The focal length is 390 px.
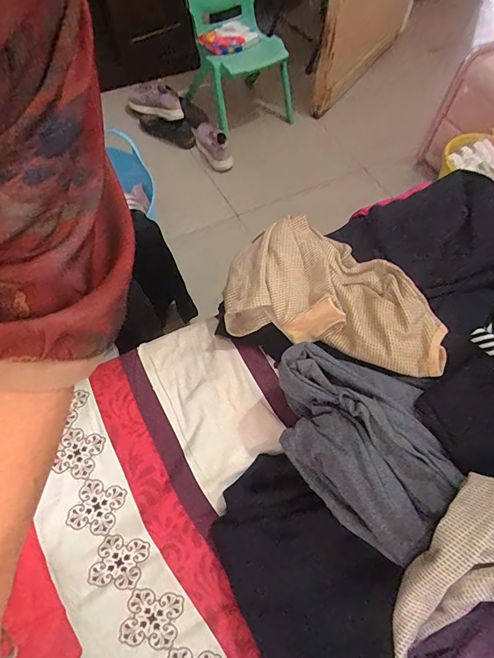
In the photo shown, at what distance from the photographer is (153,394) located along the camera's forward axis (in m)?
0.63

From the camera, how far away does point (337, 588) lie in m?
0.47

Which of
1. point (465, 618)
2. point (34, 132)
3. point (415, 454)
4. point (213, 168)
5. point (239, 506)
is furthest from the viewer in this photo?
point (213, 168)

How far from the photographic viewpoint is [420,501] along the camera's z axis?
1.523 ft

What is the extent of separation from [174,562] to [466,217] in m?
0.75

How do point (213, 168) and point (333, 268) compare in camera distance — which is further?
point (213, 168)

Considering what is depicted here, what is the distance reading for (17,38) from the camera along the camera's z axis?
16.6 cm

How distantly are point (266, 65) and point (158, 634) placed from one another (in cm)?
175.7

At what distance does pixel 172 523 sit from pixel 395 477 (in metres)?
0.31

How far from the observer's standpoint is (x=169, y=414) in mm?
614

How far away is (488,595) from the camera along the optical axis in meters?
0.38

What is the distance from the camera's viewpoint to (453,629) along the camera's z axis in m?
0.39

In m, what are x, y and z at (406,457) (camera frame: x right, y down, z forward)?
(0.199, 0.161, 0.477)

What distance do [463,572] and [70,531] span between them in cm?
48.5

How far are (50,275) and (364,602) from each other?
1.635 feet

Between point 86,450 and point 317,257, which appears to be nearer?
point 86,450

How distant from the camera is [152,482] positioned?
56.2 centimetres

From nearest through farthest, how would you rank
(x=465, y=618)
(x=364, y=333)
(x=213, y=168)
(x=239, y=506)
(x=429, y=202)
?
1. (x=465, y=618)
2. (x=239, y=506)
3. (x=364, y=333)
4. (x=429, y=202)
5. (x=213, y=168)

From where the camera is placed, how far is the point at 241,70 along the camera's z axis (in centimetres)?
149.9

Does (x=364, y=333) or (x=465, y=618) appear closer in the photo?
(x=465, y=618)

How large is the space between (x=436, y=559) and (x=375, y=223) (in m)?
0.61

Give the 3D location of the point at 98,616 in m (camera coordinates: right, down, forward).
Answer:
(-0.188, 0.365, 0.472)

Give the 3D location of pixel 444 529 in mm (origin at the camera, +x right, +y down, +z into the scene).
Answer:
(216, 220, 413)
